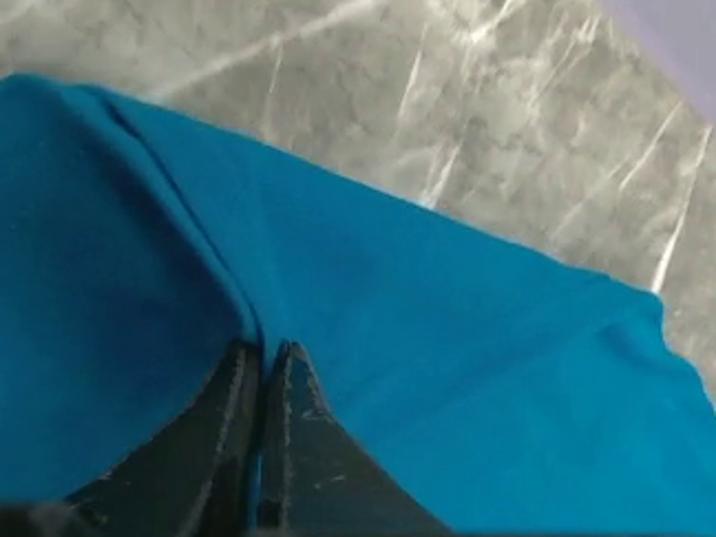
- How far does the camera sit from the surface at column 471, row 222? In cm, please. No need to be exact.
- ~22cm.
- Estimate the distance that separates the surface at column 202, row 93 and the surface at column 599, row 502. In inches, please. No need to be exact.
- ~7in.
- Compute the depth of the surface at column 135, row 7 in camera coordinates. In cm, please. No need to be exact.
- ~16cm.
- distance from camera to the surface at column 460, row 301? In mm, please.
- ~221mm.
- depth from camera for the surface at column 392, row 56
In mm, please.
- ~198mm.
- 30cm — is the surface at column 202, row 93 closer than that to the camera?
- Yep.
